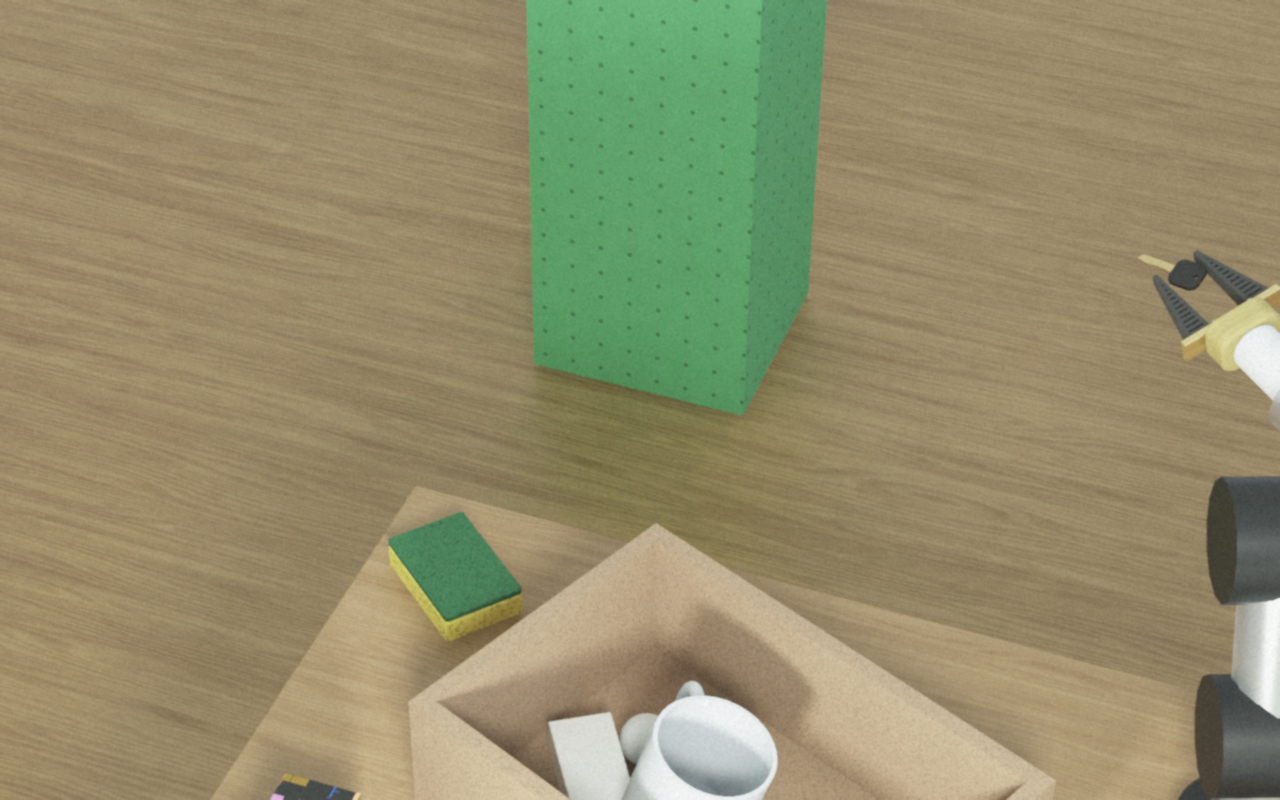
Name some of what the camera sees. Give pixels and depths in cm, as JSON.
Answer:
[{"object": "mug", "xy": [704, 752], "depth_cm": 196.0}]

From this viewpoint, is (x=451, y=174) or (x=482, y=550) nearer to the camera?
(x=482, y=550)

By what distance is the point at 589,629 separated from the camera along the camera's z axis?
6.670 ft

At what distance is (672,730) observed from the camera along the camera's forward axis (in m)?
1.934

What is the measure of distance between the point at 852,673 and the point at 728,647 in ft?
0.431

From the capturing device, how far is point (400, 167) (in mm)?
3869

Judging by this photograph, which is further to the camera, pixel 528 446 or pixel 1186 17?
pixel 1186 17

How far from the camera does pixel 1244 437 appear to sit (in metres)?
3.432

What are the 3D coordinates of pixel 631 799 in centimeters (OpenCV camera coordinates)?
(-0.6, 28.5, 191.5)

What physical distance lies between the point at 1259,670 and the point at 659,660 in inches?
19.33

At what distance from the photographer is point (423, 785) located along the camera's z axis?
1964 mm

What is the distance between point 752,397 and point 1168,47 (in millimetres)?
1082

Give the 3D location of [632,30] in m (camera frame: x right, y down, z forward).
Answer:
(-0.009, -0.433, 3.138)

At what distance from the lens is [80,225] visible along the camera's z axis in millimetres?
3754

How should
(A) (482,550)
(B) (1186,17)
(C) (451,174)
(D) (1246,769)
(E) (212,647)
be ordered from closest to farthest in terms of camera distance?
1. (D) (1246,769)
2. (A) (482,550)
3. (E) (212,647)
4. (C) (451,174)
5. (B) (1186,17)

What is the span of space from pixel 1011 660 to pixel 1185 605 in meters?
1.134

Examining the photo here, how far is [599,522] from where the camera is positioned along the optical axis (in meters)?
3.298

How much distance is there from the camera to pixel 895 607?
3189mm
